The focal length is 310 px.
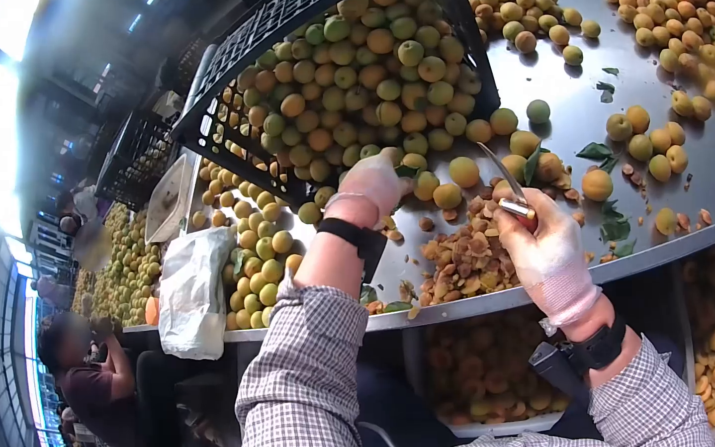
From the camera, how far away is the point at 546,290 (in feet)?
0.74

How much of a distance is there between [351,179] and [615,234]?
38.5cm

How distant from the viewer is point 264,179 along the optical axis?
592 millimetres

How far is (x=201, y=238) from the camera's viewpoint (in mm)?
692

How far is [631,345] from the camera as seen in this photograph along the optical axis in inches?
7.12

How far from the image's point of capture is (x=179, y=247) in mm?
685

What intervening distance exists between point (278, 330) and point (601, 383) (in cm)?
32.2

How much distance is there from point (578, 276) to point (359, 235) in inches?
9.11

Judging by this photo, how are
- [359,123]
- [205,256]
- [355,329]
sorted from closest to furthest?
[355,329]
[359,123]
[205,256]

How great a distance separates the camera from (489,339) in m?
0.51

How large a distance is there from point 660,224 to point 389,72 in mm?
525

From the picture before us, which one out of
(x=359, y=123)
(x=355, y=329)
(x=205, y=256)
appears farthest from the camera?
(x=205, y=256)

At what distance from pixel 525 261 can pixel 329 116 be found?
46.1cm

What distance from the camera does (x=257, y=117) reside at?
0.59 m

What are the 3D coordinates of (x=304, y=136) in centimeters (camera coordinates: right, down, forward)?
(-10.5, -16.6, 56.8)

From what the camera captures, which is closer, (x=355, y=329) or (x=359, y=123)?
(x=355, y=329)

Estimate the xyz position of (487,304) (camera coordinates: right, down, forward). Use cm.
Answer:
(16.5, 10.5, 35.8)

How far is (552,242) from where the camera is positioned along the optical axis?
223 mm

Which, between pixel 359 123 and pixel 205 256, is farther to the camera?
pixel 205 256

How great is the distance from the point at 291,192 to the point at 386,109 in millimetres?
264

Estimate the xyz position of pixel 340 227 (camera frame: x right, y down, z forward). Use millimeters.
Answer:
(-19, 5, 341)

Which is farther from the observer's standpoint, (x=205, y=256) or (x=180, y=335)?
(x=205, y=256)

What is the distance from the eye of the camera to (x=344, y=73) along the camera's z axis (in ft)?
1.67
